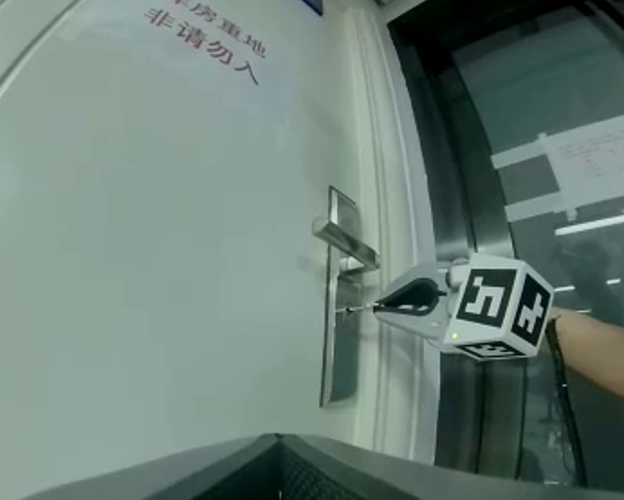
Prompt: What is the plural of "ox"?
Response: Oxen

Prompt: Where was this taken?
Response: It was taken in front of a closed white door beside a dark glass panel.

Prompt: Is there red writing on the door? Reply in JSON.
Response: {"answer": "yes"}

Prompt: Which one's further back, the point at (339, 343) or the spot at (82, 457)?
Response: point at (339, 343)

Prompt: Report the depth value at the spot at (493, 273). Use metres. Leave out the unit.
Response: 0.223

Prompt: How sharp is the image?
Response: Somewhat soft and grainy

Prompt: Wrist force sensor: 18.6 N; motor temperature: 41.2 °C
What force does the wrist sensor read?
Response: The wrist force sensor reads 18.6 N.

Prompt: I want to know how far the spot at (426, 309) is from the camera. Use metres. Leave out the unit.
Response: 0.304

